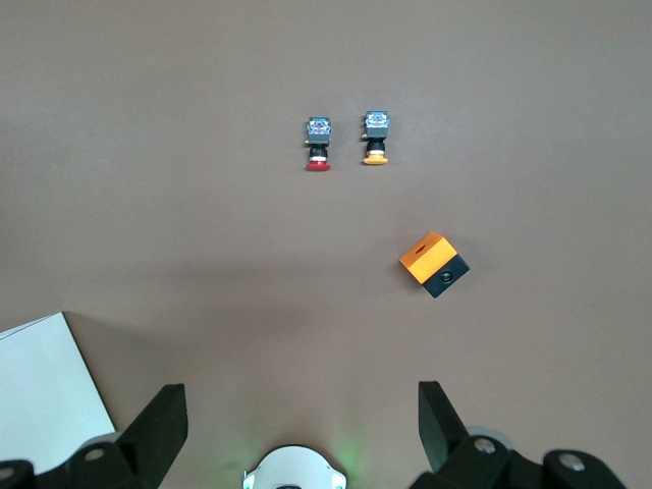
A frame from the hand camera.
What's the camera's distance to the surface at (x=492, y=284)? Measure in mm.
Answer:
672 millimeters.
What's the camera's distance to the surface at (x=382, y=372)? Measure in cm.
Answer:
69.7 centimeters.
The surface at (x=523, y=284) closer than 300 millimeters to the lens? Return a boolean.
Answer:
False
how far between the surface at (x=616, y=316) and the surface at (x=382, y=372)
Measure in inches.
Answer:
16.5 inches.
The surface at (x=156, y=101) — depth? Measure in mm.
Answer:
625 millimeters.
